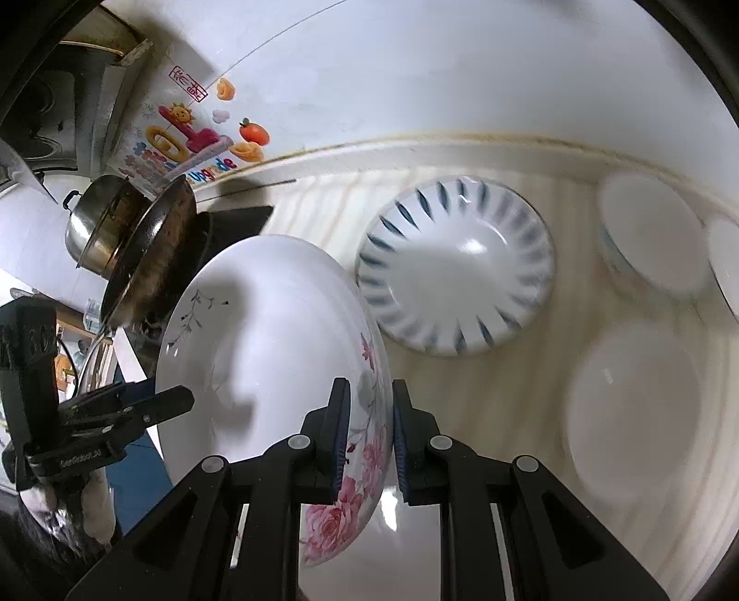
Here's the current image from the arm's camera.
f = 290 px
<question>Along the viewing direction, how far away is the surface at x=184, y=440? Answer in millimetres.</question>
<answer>171 millimetres</answer>
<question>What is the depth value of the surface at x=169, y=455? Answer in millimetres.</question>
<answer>162 millimetres</answer>
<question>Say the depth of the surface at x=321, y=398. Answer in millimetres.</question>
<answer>140 millimetres</answer>
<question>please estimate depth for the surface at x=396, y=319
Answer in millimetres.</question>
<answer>261 millimetres</answer>
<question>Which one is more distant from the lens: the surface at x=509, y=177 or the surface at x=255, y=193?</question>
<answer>the surface at x=255, y=193</answer>
